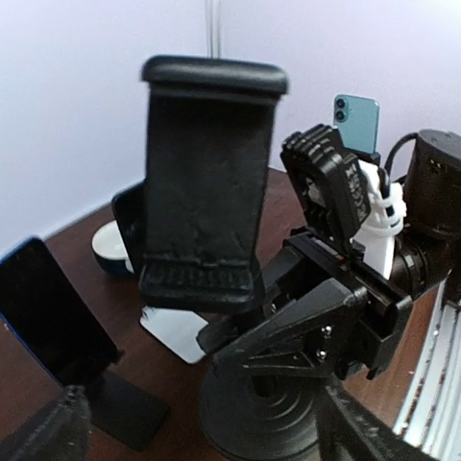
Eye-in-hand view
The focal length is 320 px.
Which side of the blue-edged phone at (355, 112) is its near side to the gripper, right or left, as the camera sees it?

left

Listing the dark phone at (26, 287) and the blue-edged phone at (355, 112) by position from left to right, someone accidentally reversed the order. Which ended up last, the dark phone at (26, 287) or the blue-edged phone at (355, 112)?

the dark phone

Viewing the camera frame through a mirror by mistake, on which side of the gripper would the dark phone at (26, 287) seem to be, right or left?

right

